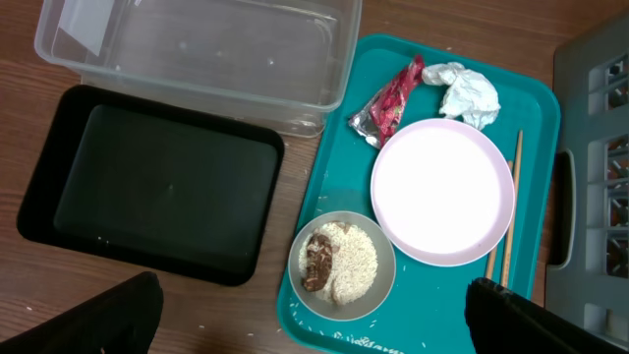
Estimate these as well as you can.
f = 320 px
is the white tissue near (470, 98) left of the jaws
(Y/N)
=> N
In the gripper's own coordinates, how far up or down is the teal tray near (418, 320) from its approach axis, in centimeters? Digits only. Use signs: + is up.
=> -25.9
Forward distance along the gripper's axis, fingertips to the white tissue near (470, 98), in centimeters? Digits only.
=> 33.2
Looking at this frame, how far are the fingertips from the black tray near (149, 193), in centimeters? Digits only.
=> 36.3
Distance the end effector must still advance to come level with the teal tray near (418, 320), in centimeters? Digits only.
=> 20.5
Before grasping the teal tray near (418, 320), should you move the gripper right? (Y/N)
=> Y
